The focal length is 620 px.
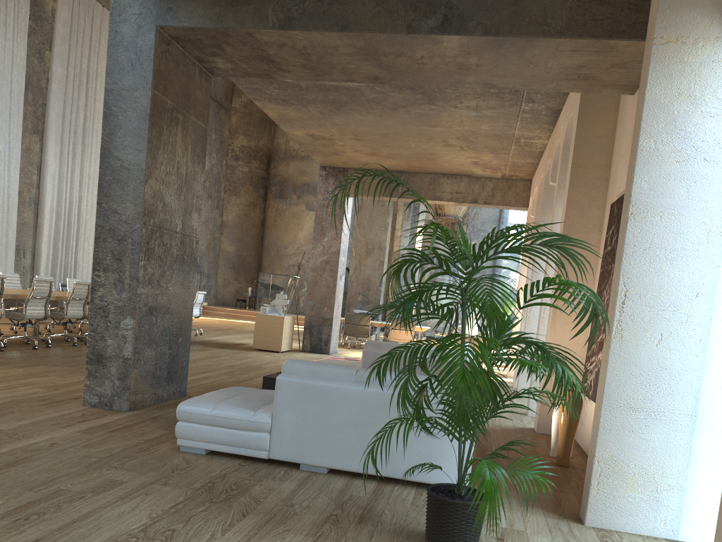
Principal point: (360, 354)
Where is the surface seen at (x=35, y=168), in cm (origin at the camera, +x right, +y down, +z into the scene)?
(-835, -478, 1589)

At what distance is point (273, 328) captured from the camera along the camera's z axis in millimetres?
12205

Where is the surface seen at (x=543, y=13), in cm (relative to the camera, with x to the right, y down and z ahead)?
(136, -254, 460)

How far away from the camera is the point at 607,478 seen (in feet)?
11.9

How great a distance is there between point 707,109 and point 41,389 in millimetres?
5900

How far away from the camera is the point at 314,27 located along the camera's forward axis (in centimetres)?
492

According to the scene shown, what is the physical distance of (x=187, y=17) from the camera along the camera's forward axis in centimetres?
510

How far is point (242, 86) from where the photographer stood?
8.27 metres

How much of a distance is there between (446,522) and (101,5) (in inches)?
768

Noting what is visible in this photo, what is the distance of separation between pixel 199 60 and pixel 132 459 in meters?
3.90

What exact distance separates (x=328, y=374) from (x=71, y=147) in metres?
16.0

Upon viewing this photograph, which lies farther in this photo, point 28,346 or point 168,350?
point 28,346

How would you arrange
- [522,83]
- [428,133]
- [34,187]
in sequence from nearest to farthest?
[522,83] < [428,133] < [34,187]

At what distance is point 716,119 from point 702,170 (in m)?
0.28

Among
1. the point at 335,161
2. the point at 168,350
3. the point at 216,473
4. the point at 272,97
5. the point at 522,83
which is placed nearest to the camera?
the point at 216,473

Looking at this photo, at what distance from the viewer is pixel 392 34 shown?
4828 millimetres

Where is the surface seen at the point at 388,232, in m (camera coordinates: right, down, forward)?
(0.86, -3.87, 19.60)

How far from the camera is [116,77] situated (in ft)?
17.2

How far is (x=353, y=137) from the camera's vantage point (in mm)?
10239

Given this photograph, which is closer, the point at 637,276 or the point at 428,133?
the point at 637,276

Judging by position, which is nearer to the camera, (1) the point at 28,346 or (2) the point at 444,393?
(2) the point at 444,393

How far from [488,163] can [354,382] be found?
8.05m

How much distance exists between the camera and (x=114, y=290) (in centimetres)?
538
